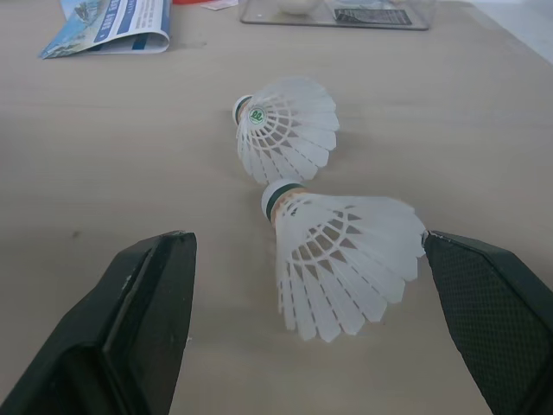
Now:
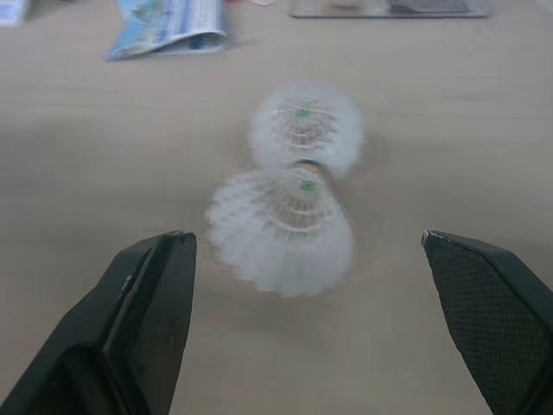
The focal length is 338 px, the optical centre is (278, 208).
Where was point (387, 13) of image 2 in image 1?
[335, 22]
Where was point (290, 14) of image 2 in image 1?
[240, 19]
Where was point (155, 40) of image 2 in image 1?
[98, 38]
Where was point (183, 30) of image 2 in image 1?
[127, 30]
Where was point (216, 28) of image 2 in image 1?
[161, 29]
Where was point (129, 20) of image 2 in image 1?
[72, 18]
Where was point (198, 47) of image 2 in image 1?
[141, 47]
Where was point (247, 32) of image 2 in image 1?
[195, 35]
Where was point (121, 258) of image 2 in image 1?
on the gripper
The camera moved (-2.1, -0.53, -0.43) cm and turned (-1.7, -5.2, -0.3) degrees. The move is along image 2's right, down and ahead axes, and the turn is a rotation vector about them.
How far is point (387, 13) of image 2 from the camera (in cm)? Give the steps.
Same point in image 1: (335, 22)
Lens distortion: small
Corrected for the turn = (335, 22) rotated by (1.7, 5.2, 0.3) degrees = (369, 5)
Disparity in x = 369 − 387 = -18 px
Pixels from centre = 369 − 278 = 91 px
Depth = (focal length × move right − pixels from centre × move ahead) / disparity = (338 × (-2.1) − 91 × (-0.43)) / (-18) = (-709.8 − (-39.13)) / (-18) = -670.67 / (-18) = 37.3 cm
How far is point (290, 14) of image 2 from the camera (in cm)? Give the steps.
Same point in image 1: (240, 19)
Lens distortion: small
Corrected for the turn = (240, 19) rotated by (1.7, 5.2, 0.3) degrees = (271, 7)
Disparity in x = 271 − 290 = -19 px
Pixels from centre = 271 − 278 = -7 px
Depth = (focal length × move right − pixels from centre × move ahead) / disparity = (338 × (-2.1) − (-7) × (-0.43)) / (-19) = (-709.8 − 3.01) / (-19) = -712.81 / (-19) = 37.5 cm
